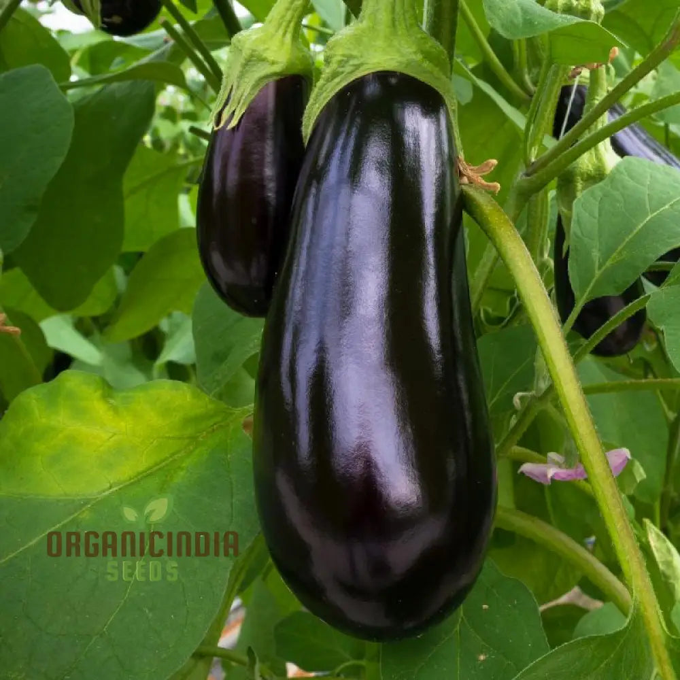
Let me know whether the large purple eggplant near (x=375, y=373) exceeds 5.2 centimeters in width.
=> Yes.
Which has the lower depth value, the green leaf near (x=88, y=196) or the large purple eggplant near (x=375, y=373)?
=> The large purple eggplant.
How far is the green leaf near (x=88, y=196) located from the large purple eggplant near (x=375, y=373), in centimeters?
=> 32.5 centimeters.
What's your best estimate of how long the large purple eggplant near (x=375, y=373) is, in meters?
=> 0.182 meters.
